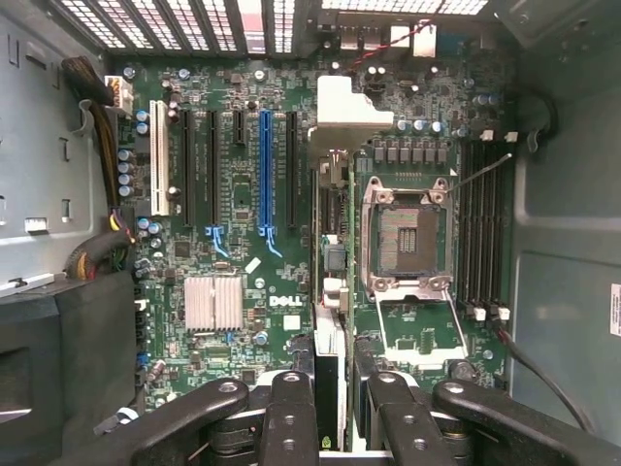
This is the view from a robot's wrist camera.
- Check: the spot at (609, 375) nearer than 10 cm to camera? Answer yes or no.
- No
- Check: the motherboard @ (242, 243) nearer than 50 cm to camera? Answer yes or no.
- Yes
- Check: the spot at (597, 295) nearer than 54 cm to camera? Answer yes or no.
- Yes
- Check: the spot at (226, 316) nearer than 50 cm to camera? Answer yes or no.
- Yes
